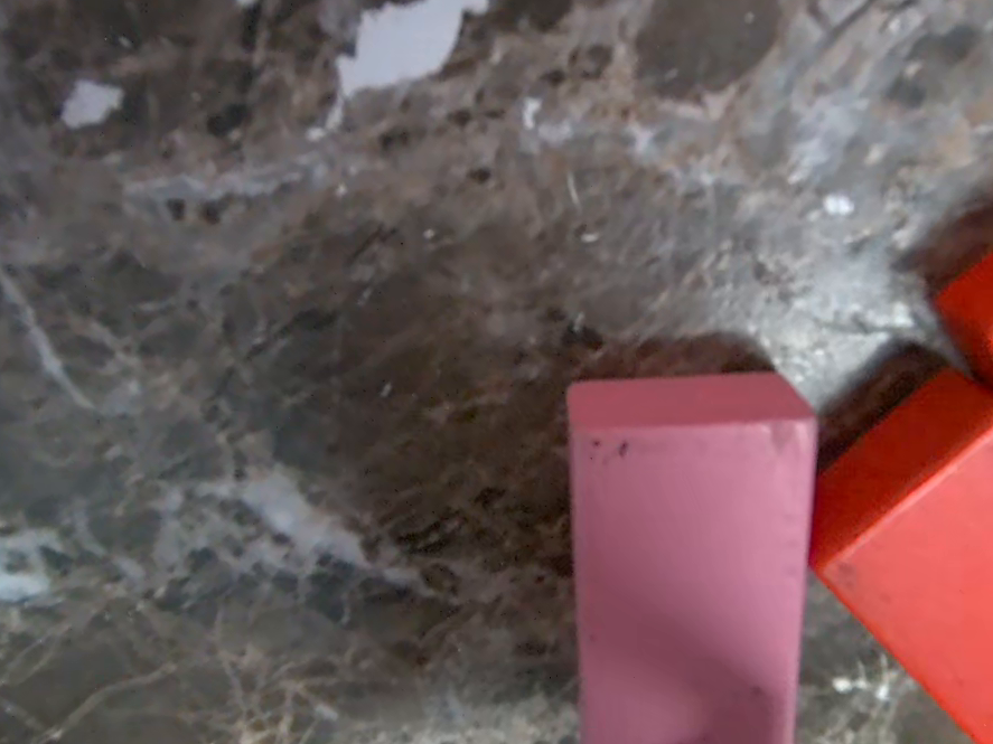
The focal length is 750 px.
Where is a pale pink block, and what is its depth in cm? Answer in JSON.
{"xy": [691, 455], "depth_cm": 8.5}
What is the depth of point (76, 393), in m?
0.097
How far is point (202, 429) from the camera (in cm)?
9.9
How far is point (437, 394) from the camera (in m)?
0.099
